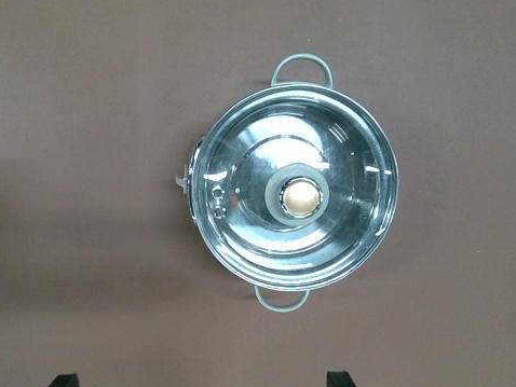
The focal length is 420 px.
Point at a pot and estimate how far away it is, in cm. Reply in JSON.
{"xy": [287, 182], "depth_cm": 43.8}
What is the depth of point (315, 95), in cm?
47.3
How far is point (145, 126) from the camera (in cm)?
59.9
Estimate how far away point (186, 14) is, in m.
0.571
